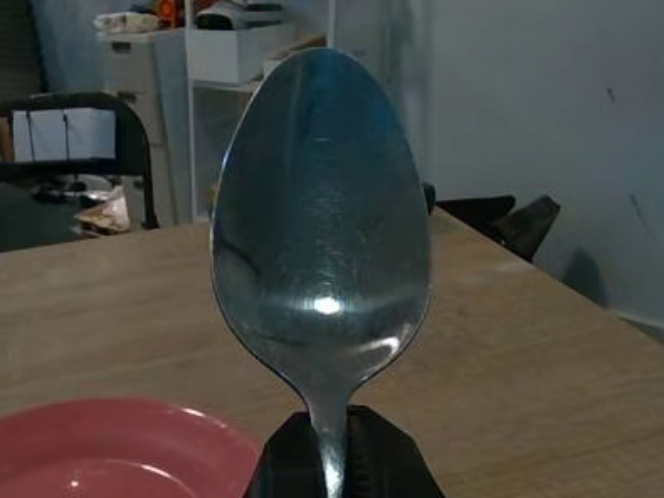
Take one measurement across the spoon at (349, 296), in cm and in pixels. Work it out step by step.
Real size ≈ 3.8 cm
Edges: (217, 296), (427, 296)
Size in the image = 427 - 217 = 210 px
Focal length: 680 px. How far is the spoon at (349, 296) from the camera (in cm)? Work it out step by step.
Distance = focal length · real size / size in the image = 680 · 3.8 / 210 = 12.3 cm
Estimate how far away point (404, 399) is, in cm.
39.1
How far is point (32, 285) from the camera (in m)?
0.573
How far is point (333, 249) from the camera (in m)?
0.120
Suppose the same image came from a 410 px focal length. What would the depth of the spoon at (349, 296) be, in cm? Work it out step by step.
Distance = focal length · real size / size in the image = 410 · 3.8 / 210 = 7.4 cm
